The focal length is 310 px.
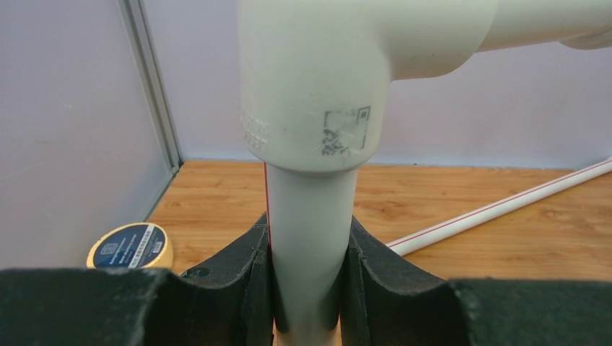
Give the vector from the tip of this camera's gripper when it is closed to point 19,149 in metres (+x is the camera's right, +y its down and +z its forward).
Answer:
(-0.342, -0.049, 0.213)

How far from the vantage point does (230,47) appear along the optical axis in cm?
60.1

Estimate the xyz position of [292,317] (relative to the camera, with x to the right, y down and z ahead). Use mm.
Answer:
(-7, 48, 106)

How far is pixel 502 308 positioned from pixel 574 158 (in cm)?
90.8

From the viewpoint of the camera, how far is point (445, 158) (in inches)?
28.62

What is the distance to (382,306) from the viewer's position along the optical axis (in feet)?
0.22

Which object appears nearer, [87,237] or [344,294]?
[344,294]

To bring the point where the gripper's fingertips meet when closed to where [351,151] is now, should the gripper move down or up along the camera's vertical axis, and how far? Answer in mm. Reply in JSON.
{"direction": "up", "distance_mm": 23}

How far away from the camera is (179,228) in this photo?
0.54 meters

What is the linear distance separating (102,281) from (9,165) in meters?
0.45

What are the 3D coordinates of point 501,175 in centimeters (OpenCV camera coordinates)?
(41.9, -0.2, 68.1)

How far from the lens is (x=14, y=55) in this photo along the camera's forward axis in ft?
1.16

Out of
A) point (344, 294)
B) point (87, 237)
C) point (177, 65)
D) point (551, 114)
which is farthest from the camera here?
point (551, 114)

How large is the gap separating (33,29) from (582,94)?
93.4 cm

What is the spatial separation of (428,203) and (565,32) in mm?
554

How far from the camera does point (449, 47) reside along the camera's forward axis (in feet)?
0.20

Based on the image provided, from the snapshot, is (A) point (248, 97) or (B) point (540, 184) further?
(B) point (540, 184)

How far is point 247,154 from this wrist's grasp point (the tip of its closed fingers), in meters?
0.61

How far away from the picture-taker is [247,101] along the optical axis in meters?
0.07

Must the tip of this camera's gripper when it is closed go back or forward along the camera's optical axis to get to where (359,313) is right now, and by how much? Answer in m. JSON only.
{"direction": "back", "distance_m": 0.058}

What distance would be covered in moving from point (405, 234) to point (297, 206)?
1.614ft

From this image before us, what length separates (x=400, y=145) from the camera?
28.06 inches

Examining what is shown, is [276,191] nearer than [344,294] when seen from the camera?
Yes

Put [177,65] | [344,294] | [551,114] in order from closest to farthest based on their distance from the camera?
[344,294] < [177,65] < [551,114]

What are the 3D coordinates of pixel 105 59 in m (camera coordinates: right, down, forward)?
(-0.338, -0.191, 0.503)

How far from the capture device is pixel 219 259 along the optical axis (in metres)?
0.09

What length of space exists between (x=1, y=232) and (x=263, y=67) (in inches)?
17.69
